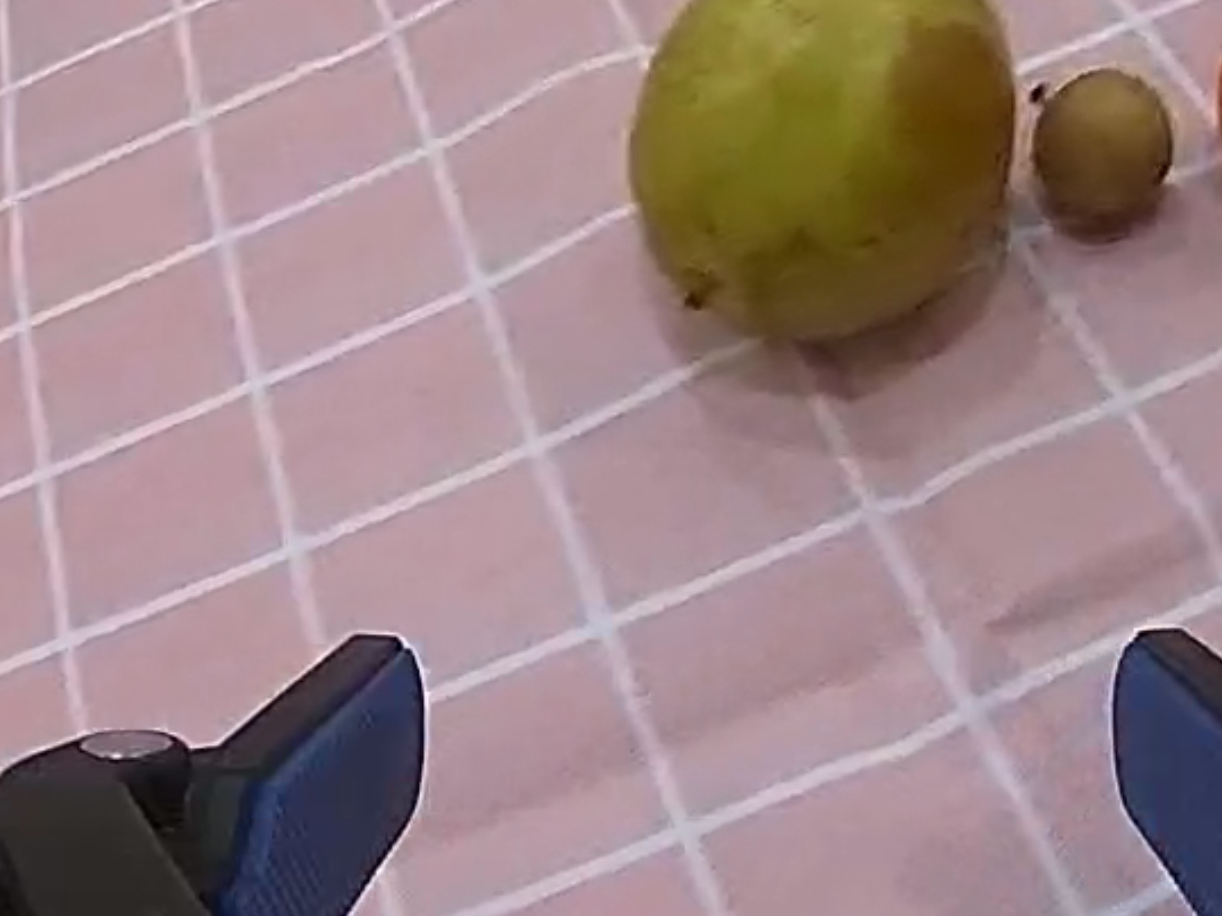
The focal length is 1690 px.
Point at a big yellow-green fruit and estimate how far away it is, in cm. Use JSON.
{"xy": [826, 116], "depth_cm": 25.9}
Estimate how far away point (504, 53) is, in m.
0.355
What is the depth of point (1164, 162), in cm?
29.6
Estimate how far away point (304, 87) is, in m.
0.362
